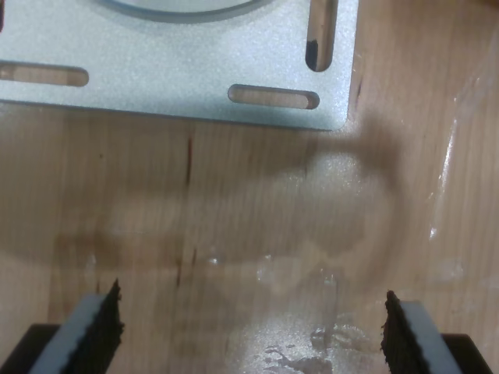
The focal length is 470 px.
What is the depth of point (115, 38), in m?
0.156
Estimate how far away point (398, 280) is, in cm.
18.1
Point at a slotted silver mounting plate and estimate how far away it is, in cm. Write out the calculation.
Position in the image: (168, 68)
Edge pixels: (40, 64), (352, 64)
Size in pixels = 352 − 40 = 312 px
Real size ≈ 10.3 cm
Depth = focal length × real size ÷ size in pixels = 470 × 10.3 ÷ 312 = 15.5 cm
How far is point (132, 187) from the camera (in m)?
0.167
